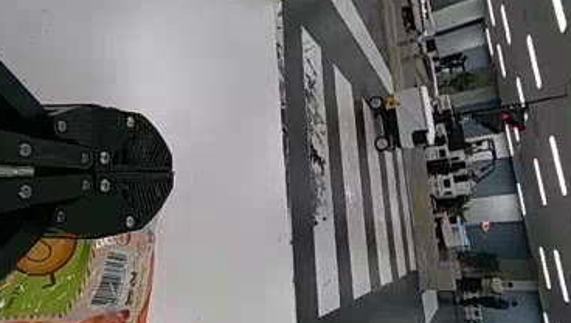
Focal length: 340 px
Q: Tell me the distance from the viewpoint to the spot at pixel [196, 250].
A: 1.2 feet
Q: What's the z-distance of the spot at pixel [171, 120] from the camera?
A: 1.2 feet
Q: Please report the distance between the lens and the spot at pixel [553, 14].
A: 19.4 feet
